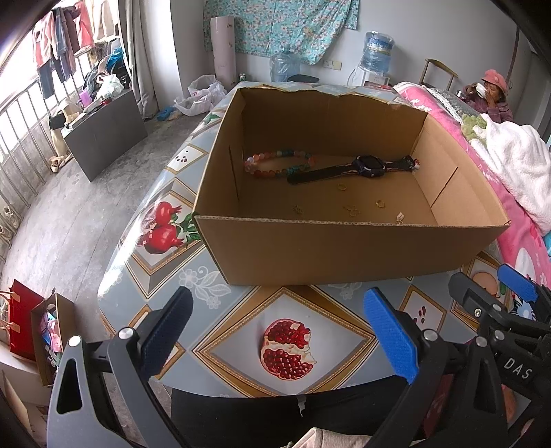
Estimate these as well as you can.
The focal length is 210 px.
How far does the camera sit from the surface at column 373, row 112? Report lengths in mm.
255 millimeters.
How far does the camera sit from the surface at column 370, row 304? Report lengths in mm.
101 millimeters.
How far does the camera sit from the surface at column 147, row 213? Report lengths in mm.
258 millimeters.
